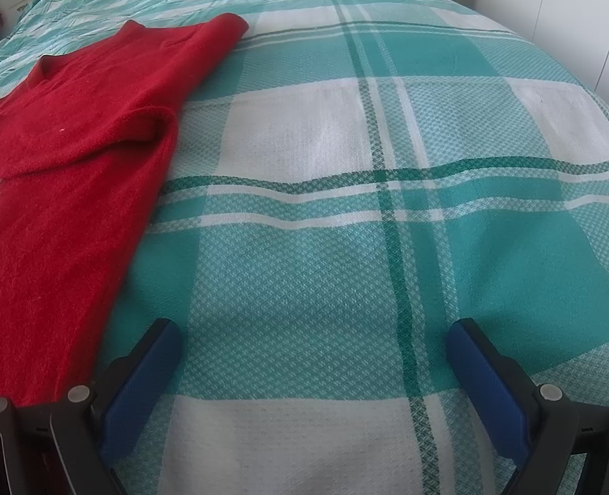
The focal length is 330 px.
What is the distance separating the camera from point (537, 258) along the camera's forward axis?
106mm

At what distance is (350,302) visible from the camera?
104 millimetres

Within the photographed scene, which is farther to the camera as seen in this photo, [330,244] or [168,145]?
[168,145]

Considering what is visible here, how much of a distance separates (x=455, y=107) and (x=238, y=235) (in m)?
0.13

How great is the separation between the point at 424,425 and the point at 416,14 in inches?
12.52

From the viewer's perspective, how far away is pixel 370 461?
7.3cm

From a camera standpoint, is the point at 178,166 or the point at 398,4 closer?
the point at 178,166

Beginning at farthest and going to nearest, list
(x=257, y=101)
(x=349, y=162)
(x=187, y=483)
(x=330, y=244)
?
(x=257, y=101) → (x=349, y=162) → (x=330, y=244) → (x=187, y=483)

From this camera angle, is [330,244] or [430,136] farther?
[430,136]

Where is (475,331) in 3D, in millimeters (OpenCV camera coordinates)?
(50, 25, 85)

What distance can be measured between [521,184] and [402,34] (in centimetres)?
15.8

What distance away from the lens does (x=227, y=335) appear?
97mm

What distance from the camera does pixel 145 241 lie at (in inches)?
4.83

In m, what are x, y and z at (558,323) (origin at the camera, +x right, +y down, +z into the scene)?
(0.088, 0.028, 0.089)

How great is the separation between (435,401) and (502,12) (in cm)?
159.1

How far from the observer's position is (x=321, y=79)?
0.18m

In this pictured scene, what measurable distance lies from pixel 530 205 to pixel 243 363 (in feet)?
0.43

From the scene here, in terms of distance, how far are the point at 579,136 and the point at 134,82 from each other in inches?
11.60

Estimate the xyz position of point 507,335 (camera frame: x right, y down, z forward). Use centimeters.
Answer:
(6.6, 3.0, 9.2)

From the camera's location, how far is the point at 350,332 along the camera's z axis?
0.10 m

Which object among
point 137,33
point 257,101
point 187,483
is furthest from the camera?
point 137,33

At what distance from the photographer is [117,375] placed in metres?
0.07

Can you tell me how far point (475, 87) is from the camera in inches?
6.44
